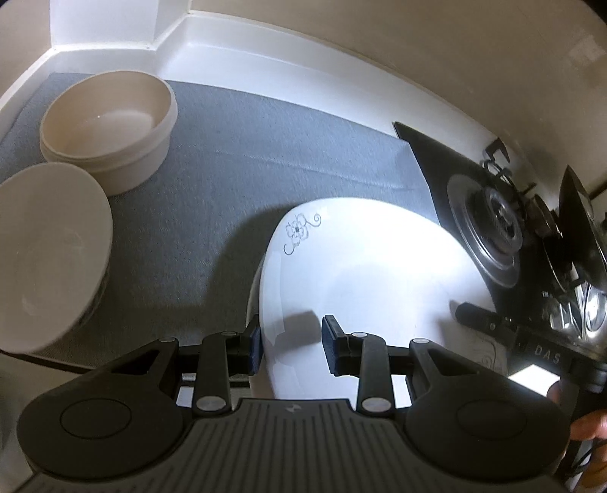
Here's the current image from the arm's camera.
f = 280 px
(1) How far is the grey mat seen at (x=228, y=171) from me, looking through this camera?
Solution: 24.1cm.
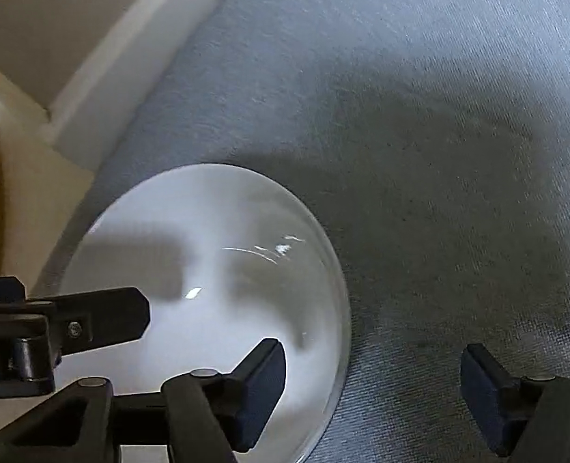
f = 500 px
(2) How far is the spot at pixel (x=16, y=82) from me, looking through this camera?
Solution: 21.7cm.
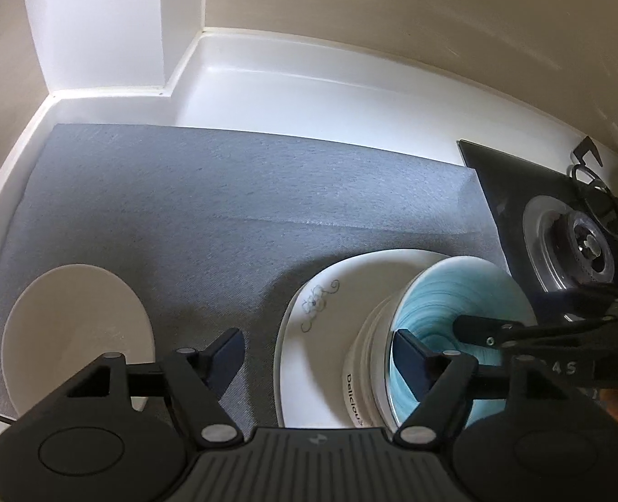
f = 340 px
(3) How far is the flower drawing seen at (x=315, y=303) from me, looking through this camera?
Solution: 22.4cm.
